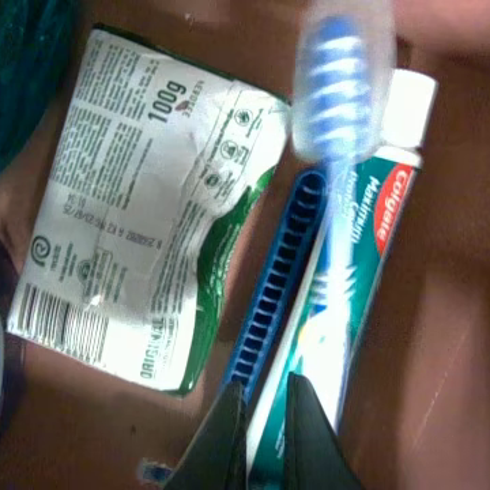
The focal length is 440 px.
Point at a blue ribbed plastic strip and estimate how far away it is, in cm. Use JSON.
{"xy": [304, 208], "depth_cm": 12.1}
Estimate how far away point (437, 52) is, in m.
0.13
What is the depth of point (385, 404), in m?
0.15
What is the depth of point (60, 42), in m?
0.13
